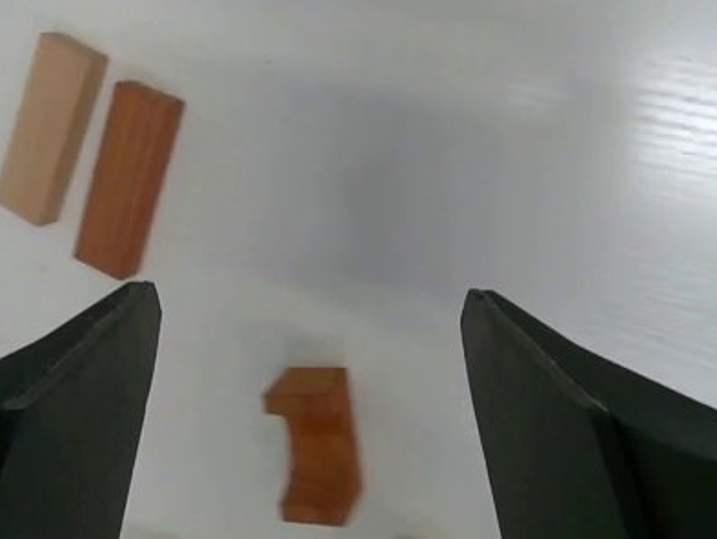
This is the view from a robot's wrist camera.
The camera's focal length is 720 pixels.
Operator: Jaw opening for the reddish-brown bar at [144, 119]? A rough figure will do.
Robot: 32 millimeters
Operator: The reddish-brown bar at [144, 119]: how long? A rough figure will do.
Robot: 89 millimeters
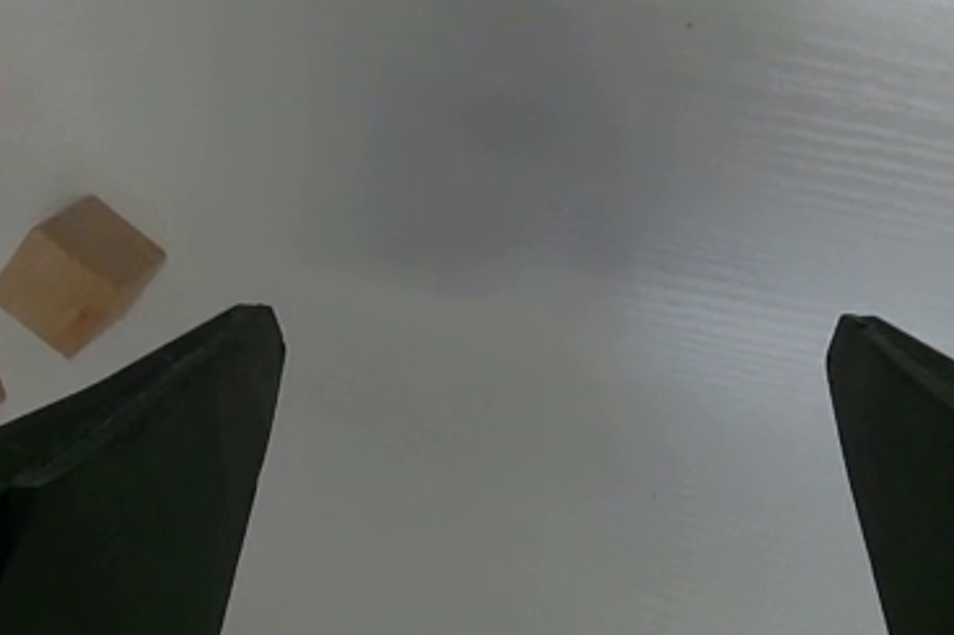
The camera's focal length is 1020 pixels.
Operator: Jaw opening for the small cube at [84, 265]? A rough figure will do.
Robot: 33 millimeters
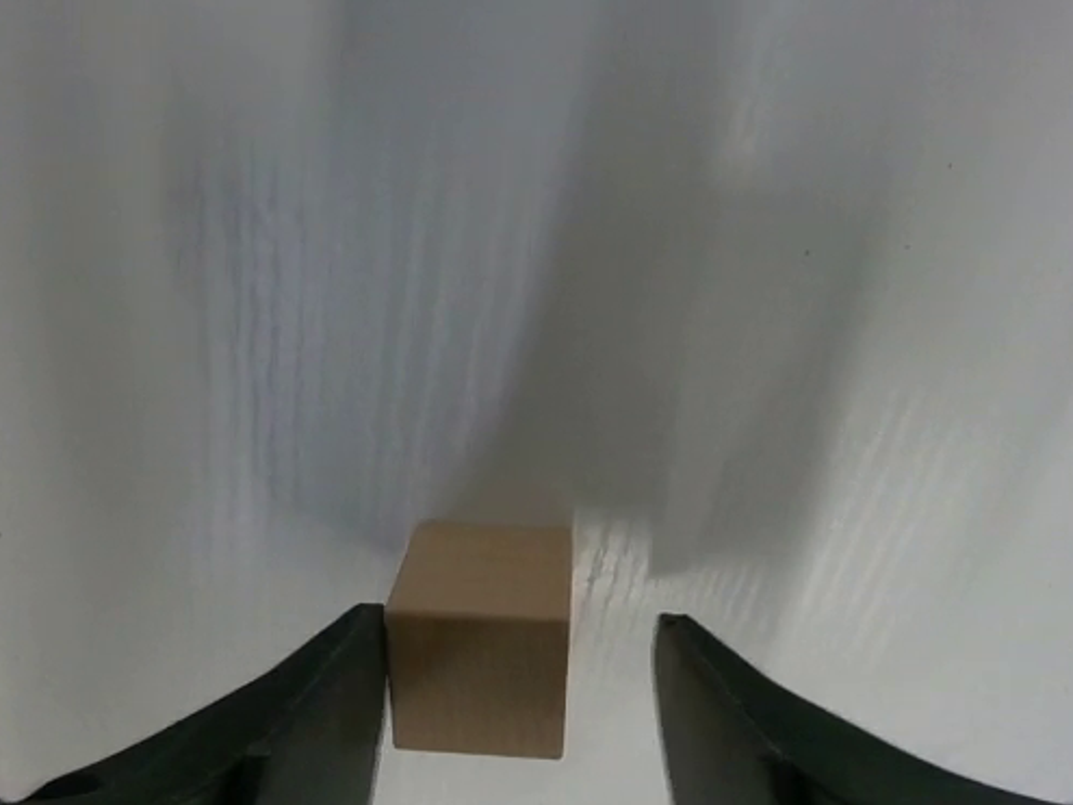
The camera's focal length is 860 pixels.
Operator: Jaw opening for the tan cube at [477, 619]? A rough figure will do.
Robot: 28 millimeters
